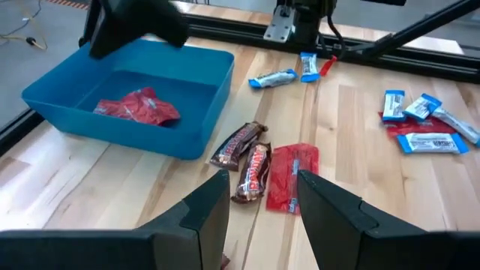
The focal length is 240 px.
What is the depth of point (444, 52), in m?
0.503
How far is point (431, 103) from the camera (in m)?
0.404
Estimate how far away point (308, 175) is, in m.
0.098
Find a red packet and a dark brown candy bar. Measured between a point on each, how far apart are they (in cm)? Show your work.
Red packet: pixel (295, 157), depth ≈ 33.2 cm
Dark brown candy bar: pixel (252, 183), depth ≈ 29.0 cm
Gap in the image plane ≈ 6.7 cm
Depth gap = 33.2 - 29.0 = 4.2 cm
Total distance = √(gap in the image plane² + depth gap²) = √(6.7² + 4.2²) = 7.9 cm
